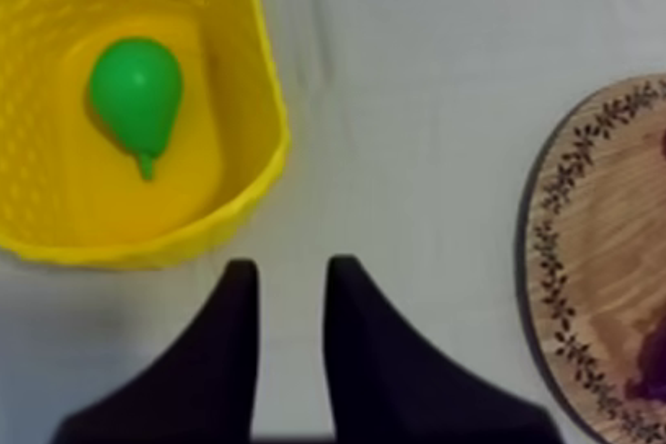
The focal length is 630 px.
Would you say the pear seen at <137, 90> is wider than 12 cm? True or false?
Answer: false
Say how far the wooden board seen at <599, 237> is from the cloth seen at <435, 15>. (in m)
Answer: 0.227
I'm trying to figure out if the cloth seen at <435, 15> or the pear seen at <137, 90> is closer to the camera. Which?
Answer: pear
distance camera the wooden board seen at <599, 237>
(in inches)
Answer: 17.4
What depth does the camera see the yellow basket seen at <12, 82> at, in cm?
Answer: 41.8
